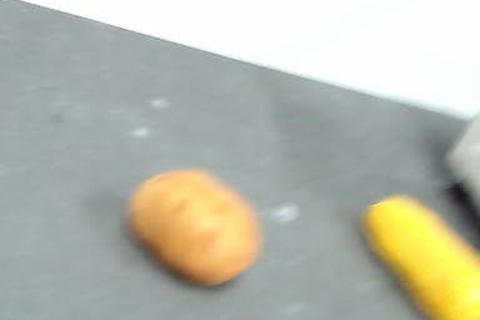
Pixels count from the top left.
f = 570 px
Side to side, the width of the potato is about 8.9 centimeters.
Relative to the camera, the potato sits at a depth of 33.9 centimeters.
